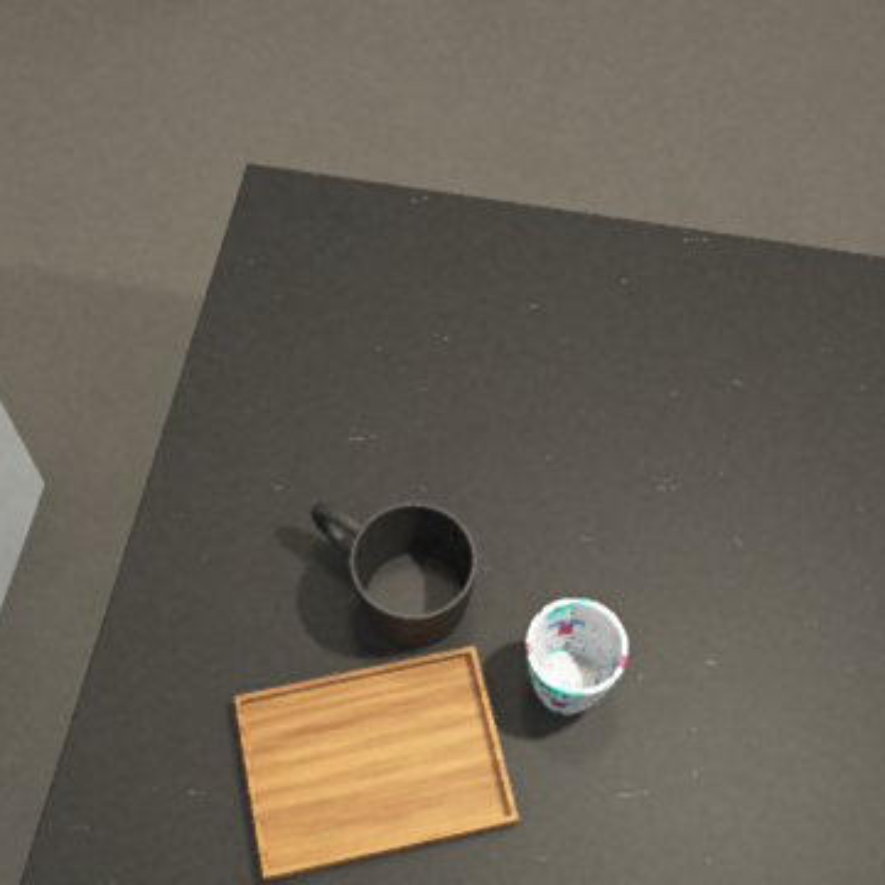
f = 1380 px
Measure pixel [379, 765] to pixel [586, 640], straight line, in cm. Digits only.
14.6

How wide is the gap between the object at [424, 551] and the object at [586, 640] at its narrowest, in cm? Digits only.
4.3

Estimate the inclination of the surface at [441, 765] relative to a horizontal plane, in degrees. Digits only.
0

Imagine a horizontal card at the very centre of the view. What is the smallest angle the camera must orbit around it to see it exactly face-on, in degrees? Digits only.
28

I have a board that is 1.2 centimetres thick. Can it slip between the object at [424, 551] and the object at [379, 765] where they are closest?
no

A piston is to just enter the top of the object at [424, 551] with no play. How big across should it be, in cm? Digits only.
7.1

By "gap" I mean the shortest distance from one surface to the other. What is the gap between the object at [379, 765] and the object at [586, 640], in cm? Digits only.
2.9

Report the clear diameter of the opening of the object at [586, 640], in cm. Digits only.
5.3

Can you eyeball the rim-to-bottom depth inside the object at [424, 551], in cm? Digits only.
6.2

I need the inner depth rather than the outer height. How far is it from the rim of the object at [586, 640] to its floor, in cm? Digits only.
6.1

